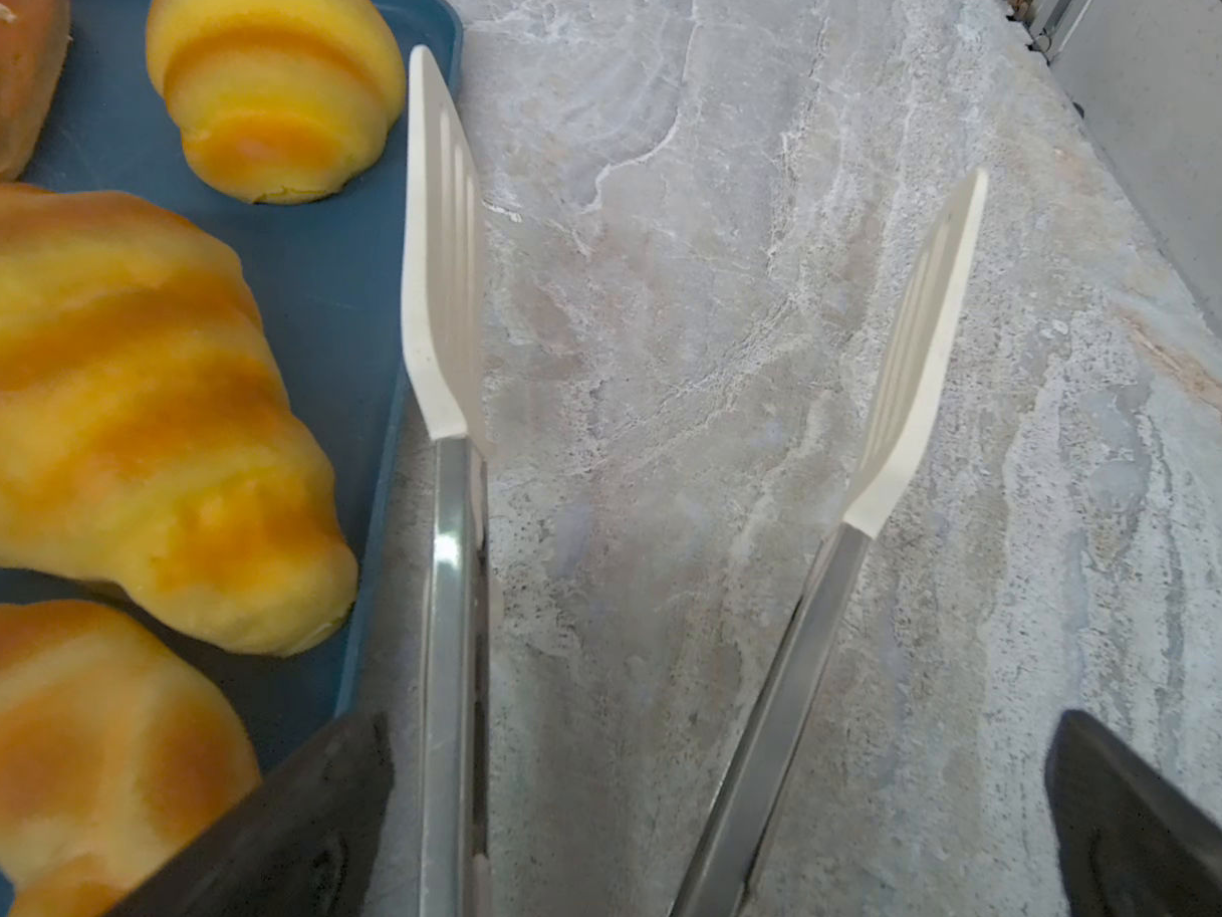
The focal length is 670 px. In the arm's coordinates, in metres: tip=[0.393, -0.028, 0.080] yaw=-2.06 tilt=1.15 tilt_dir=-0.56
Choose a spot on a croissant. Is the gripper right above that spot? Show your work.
Croissant: pixel (27, 391)
Where the gripper would land: (643, 822)
Offset right in the picture ≈ -0.122 m
Offset up in the picture ≈ 0.056 m
Picture right, in the arm's axes = (cos(yaw), sin(yaw)) = (cos(-2.06), sin(-2.06)) = (-0.470, -0.883)
Picture up, in the arm's axes = (-sin(yaw), cos(yaw)) = (0.883, -0.470)
Move = offset right * picture right + offset up * picture up = -0.122 * (-0.470, -0.883) + 0.056 * (0.883, -0.470) = (0.107, 0.081) m
New position = tip + move = (0.393, -0.028) + (0.107, 0.081) = (0.500, 0.053) m
Length of the move = sqrt(0.107^2 + 0.081^2) = 0.134 m
Lined up (within 0.02 m)? 0.134 >= 0.02, so no
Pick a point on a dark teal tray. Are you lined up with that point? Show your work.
Dark teal tray: pixel (322, 253)
Where the gripper would land: (643, 822)
Offset right in the picture ≈ -0.105 m
Offset up in the picture ≈ 0.136 m
Picture right, in the arm's axes = (cos(yaw), sin(yaw)) = (cos(-2.06), sin(-2.06)) = (-0.470, -0.883)
Picture up, in the arm's axes = (-sin(yaw), cos(yaw)) = (0.883, -0.470)
Move = offset right * picture right + offset up * picture up = -0.105 * (-0.470, -0.883) + 0.136 * (0.883, -0.470) = (0.169, 0.029) m
New position = tip + move = (0.393, -0.028) + (0.169, 0.029) = (0.562, 0.001) m
Length of the move = sqrt(0.169^2 + 0.029^2) = 0.171 m
Lined up (within 0.02 m)? 0.171 >= 0.02, so no
